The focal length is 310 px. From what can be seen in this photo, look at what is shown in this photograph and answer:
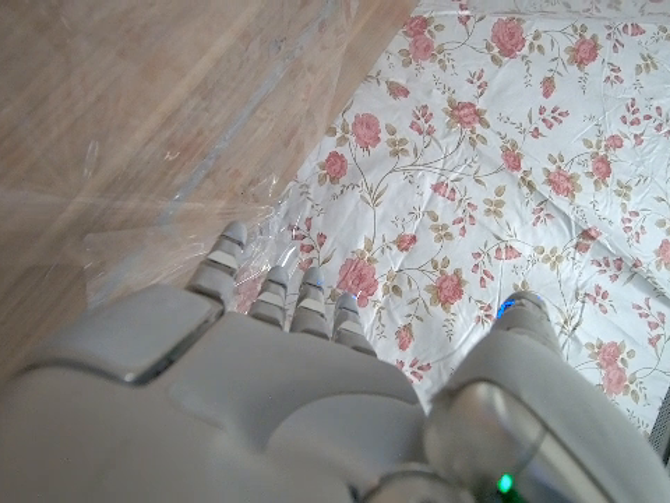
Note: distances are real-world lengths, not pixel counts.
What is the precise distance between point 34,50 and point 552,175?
0.776 metres

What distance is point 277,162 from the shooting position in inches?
17.56

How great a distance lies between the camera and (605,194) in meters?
0.650

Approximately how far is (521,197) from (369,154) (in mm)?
328

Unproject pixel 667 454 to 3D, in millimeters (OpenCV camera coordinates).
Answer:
(1207, 680, 1062)

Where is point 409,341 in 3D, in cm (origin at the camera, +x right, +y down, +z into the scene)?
(14.2, 15.7, 57.5)

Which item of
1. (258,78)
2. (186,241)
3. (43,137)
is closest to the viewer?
(43,137)

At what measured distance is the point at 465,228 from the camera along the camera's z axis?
62.5cm

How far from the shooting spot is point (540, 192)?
0.635 m

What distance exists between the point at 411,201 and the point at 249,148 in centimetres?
36.9

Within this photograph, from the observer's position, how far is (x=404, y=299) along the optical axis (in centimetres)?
58.6

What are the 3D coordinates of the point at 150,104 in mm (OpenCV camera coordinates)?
(-111, -81, 193)

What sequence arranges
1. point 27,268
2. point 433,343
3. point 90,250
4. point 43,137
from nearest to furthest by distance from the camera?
1. point 43,137
2. point 27,268
3. point 90,250
4. point 433,343

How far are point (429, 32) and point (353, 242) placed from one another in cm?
44.2

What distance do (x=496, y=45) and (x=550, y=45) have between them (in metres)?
0.129

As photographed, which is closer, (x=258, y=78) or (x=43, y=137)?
(x=43, y=137)

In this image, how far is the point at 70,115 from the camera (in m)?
0.155

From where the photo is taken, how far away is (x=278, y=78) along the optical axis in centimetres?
31.3

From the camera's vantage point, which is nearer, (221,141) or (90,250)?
(90,250)

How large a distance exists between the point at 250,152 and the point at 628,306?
0.793m

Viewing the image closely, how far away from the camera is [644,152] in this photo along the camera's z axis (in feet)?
2.200

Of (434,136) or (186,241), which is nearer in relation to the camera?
(186,241)

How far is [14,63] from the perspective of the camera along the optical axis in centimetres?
12.5
